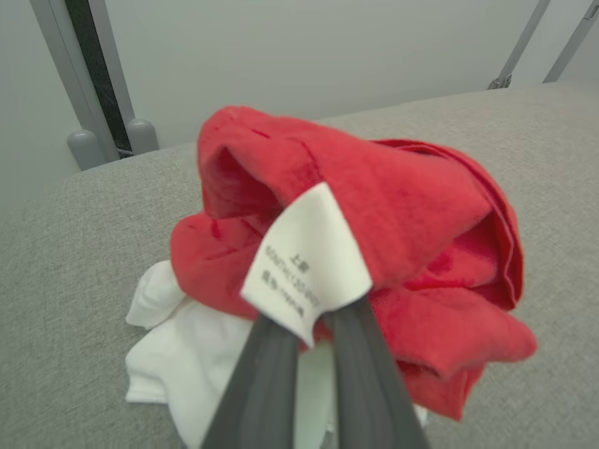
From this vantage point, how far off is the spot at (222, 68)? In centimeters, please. About 48.3cm
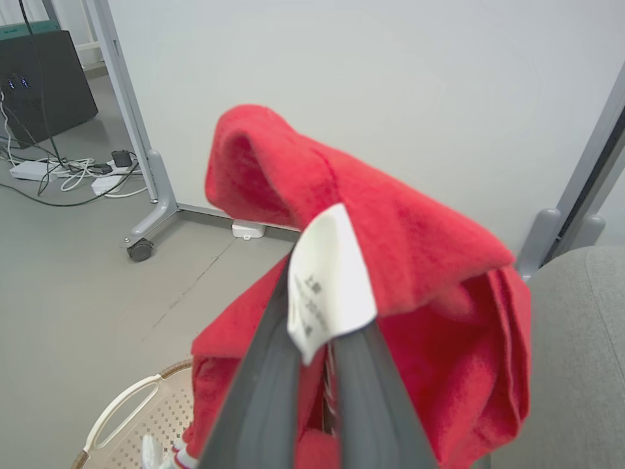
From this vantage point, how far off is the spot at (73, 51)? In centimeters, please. About 158.3cm
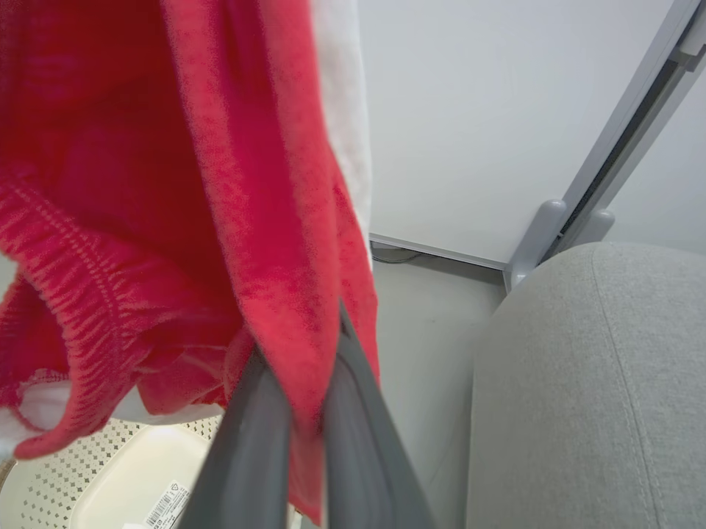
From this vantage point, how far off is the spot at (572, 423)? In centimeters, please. About 28.5cm
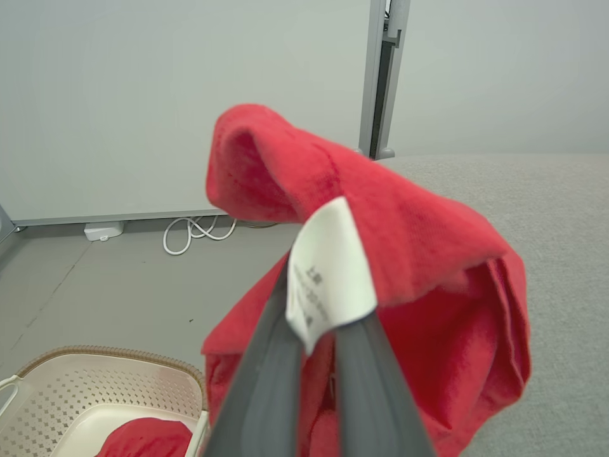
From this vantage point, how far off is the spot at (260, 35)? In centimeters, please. About 60.1cm
